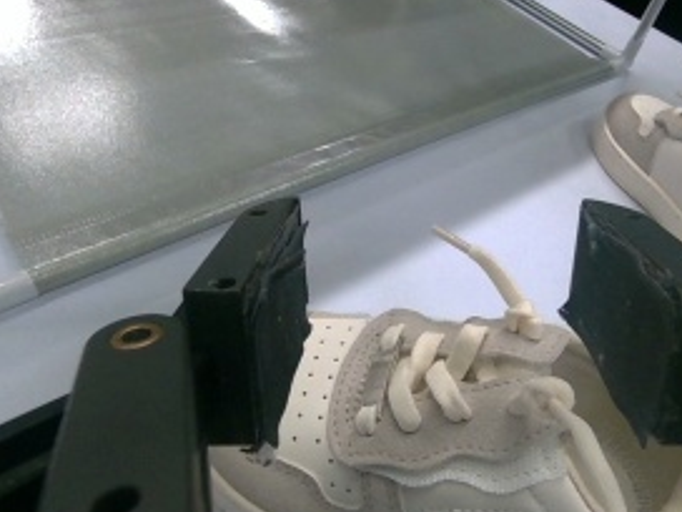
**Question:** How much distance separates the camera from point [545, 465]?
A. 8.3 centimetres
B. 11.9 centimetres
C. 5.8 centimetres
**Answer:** B.

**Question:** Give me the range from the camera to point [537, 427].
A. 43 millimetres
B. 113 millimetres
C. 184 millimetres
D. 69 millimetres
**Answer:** B.

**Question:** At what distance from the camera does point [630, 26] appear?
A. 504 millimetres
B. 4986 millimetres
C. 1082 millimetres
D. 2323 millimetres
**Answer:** A.

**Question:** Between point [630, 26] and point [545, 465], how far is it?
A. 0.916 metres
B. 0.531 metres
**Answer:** B.

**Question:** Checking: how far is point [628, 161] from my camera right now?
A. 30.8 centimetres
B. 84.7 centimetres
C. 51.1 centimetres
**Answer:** A.

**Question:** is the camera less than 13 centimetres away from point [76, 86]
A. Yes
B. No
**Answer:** B.

